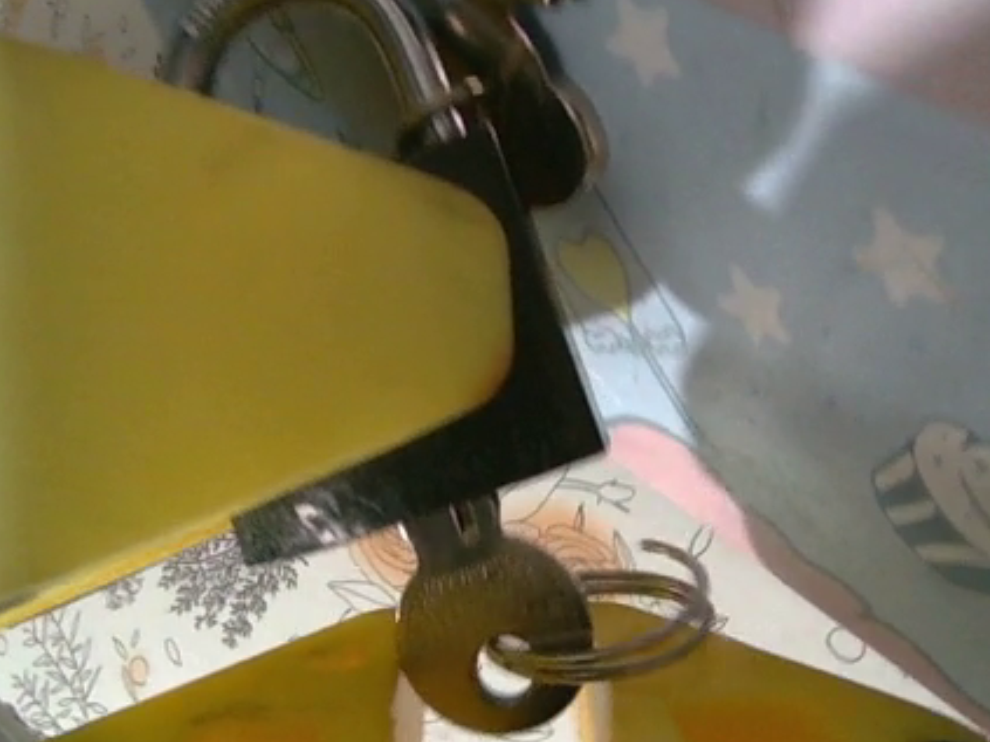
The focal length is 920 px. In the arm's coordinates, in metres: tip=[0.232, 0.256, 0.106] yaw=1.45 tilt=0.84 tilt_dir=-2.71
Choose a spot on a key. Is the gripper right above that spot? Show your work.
Key: pixel (483, 640)
Going straight down, the gripper lands at: (500, 651)
Gap right in the picture ≈ 0.006 m
Gap up in the picture ≈ 0.003 m
Picture right, in the arm's axes = (cos(yaw), sin(yaw)) = (cos(1.45), sin(1.45)) = (0.121, 0.993)
Picture up, in the arm's axes = (-sin(yaw), cos(yaw)) = (-0.993, 0.121)
Move = gap right × picture right + gap up × picture up = 0.006 × (0.121, 0.993) + 0.003 × (-0.993, 0.121) = (-0.002, 0.006) m
Goal = tip + move = (0.232, 0.256) + (-0.002, 0.006) = (0.230, 0.262) m
Distance to move = √((-0.002)² + 0.006²) = 0.006 m
Lined up (within 0.02 m)? 0.006 < 0.02, so yes
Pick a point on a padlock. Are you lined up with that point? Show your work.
Padlock: pixel (518, 410)
Going straight down, the gripper lands at: (500, 651)
Gap right in the picture ≈ 0.017 m
Gap up in the picture ≈ 0.020 m
Picture right, in the arm's axes = (cos(yaw), sin(yaw)) = (cos(1.45), sin(1.45)) = (0.121, 0.993)
Picture up, in the arm's axes = (-sin(yaw), cos(yaw)) = (-0.993, 0.121)
Move = gap right × picture right + gap up × picture up = 0.017 × (0.121, 0.993) + 0.020 × (-0.993, 0.121) = (-0.018, 0.019) m
Goal = tip + move = (0.232, 0.256) + (-0.018, 0.019) = (0.214, 0.275) m
Distance to move = √((-0.018)² + 0.019²) = 0.026 m
Lined up (within 0.02 m)? 0.026 ≥ 0.02, so no
